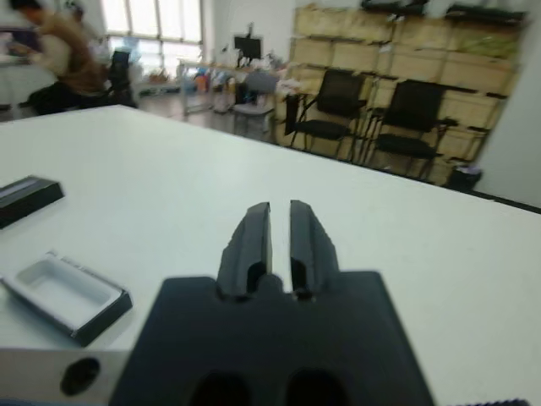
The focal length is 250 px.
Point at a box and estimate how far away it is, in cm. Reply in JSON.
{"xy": [63, 296], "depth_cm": 22.7}
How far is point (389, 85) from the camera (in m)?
2.648
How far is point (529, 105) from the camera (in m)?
2.087
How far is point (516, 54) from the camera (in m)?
2.219
